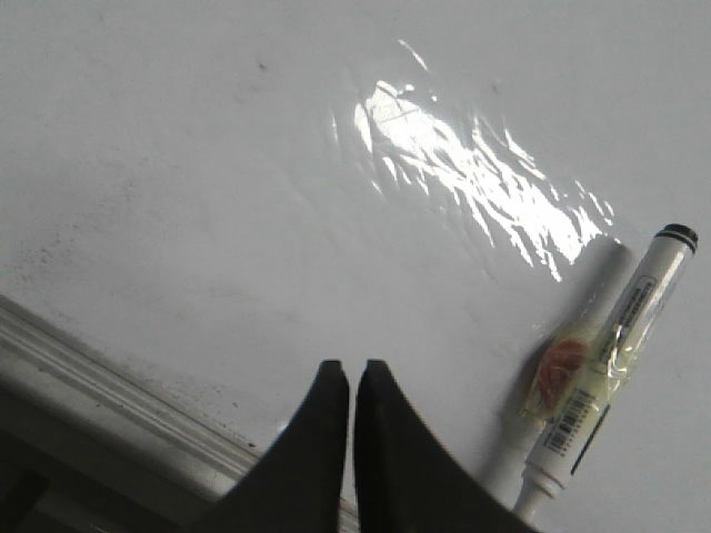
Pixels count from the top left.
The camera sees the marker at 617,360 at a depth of 19.4 centimeters.
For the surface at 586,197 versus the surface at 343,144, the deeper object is the surface at 586,197.
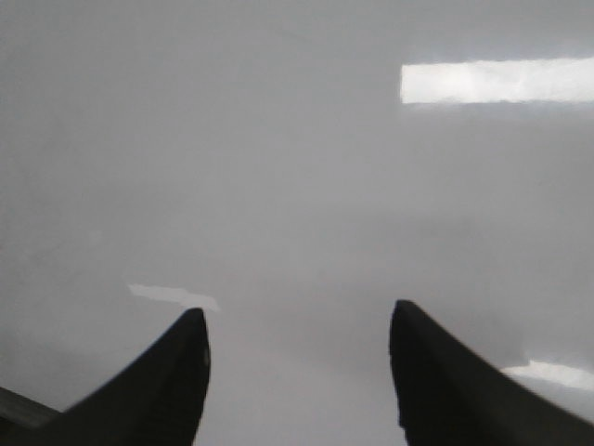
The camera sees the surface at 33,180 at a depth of 39.7 centimeters.
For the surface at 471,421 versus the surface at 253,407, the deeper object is the surface at 253,407.
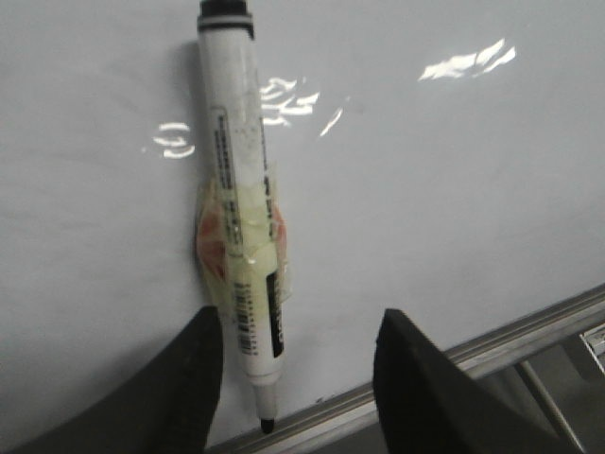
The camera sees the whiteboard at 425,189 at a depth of 18.9 centimeters.
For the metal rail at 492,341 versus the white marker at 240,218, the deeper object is the metal rail.
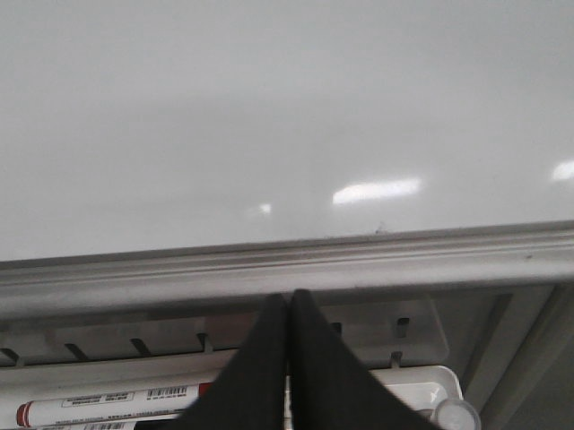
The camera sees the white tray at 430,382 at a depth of 23.6 centimeters.
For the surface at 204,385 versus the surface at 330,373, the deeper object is the surface at 204,385.
